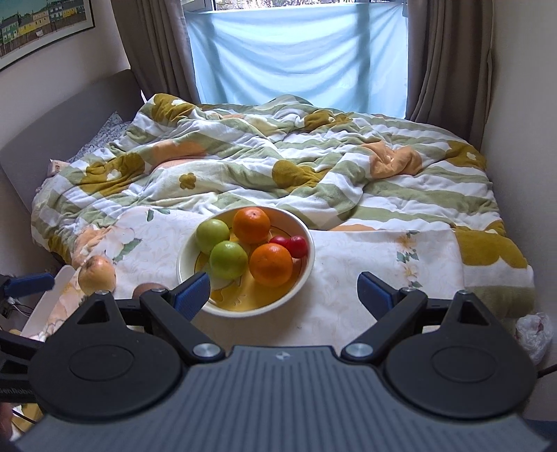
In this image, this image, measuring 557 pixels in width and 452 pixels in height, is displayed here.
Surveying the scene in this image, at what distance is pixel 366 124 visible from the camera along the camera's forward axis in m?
1.057

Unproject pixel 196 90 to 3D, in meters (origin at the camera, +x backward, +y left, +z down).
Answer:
(-1.435, 0.529, -0.772)

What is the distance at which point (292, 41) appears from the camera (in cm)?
122.6

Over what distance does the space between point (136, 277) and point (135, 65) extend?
161.1 cm

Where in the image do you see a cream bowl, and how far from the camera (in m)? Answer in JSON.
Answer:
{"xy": [306, 275], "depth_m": 0.318}

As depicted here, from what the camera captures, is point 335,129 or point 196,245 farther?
point 335,129

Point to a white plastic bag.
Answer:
(533,334)

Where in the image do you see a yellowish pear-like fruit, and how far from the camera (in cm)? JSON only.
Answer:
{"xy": [96, 271], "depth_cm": 32.0}

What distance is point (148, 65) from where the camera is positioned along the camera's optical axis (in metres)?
1.297

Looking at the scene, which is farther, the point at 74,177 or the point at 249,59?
the point at 249,59

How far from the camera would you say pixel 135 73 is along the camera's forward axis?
135.5 cm

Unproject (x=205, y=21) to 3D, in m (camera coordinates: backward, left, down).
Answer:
(-1.227, 0.471, -1.191)

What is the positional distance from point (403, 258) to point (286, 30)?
1382 millimetres

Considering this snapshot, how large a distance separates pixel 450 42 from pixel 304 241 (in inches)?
48.22

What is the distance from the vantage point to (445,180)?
2.425 ft

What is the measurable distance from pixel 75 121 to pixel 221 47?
0.984m

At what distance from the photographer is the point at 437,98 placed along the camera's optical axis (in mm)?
1040

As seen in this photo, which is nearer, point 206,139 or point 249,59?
point 206,139

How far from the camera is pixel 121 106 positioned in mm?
1336

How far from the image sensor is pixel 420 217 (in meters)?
0.631
